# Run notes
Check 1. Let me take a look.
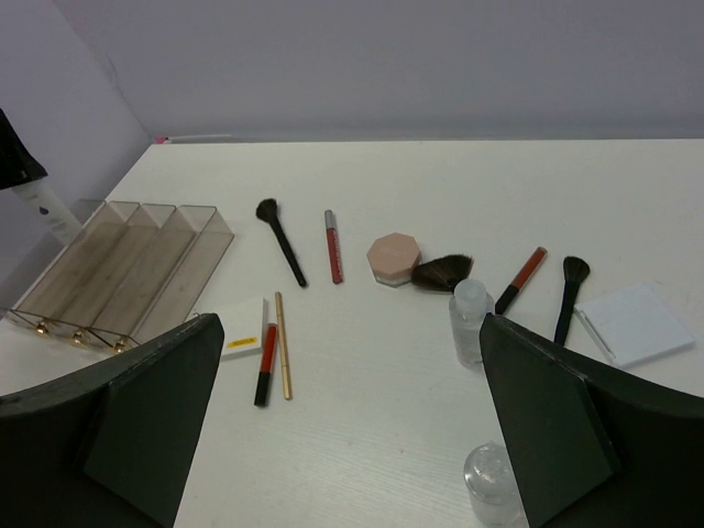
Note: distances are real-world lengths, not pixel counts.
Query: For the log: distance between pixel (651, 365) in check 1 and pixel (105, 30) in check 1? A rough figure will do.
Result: About 97 cm.
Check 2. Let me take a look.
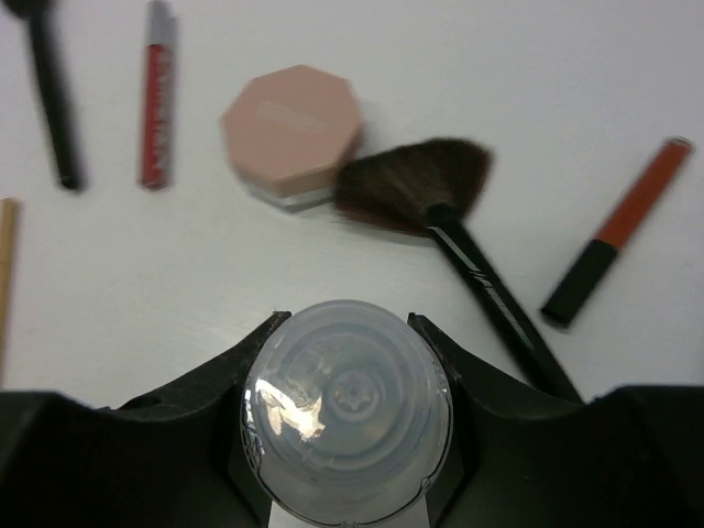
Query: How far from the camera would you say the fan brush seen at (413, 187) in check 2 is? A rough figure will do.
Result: 20 cm or so.
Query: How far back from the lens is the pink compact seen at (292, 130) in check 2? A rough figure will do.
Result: It's 20 cm away.
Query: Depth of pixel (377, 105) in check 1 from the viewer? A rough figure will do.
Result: 72 cm.
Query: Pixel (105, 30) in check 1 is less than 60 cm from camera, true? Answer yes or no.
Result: No.
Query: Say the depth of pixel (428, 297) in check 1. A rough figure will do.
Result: Somewhere near 51 cm.
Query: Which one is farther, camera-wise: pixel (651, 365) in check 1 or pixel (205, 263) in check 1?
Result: I'd go with pixel (205, 263) in check 1.
